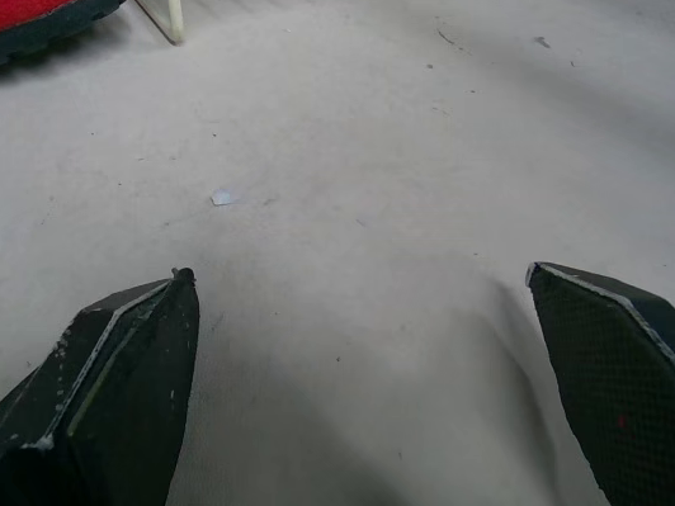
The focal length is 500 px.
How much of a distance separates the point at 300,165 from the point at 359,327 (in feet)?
0.177

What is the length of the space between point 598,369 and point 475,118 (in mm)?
101

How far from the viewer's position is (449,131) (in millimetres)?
154

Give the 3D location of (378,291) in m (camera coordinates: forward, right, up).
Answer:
(0.114, 0.009, -0.008)

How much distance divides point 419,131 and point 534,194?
39 millimetres

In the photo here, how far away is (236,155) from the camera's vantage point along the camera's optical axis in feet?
0.458

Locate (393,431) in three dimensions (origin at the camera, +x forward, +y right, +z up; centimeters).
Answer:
(9.4, 1.1, -3.3)

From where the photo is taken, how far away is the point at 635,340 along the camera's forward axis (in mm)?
70

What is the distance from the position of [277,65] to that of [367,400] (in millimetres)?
123

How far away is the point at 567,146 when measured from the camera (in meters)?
0.153

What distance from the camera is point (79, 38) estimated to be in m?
0.175

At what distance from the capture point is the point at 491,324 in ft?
0.361

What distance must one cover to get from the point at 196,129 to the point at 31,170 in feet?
0.151

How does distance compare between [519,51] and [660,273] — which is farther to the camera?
[519,51]

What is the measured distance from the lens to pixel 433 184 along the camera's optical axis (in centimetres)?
13.8

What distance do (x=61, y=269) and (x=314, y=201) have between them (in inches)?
2.47

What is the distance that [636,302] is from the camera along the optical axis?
0.074 metres

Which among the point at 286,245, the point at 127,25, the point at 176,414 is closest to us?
the point at 176,414

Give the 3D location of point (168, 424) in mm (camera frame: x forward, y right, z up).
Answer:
(77, -27, -27)

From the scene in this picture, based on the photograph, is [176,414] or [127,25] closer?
[176,414]

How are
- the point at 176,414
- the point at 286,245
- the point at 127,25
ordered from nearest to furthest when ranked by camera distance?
the point at 176,414, the point at 286,245, the point at 127,25

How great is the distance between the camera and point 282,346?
0.103m

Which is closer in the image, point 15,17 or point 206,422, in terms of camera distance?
point 206,422
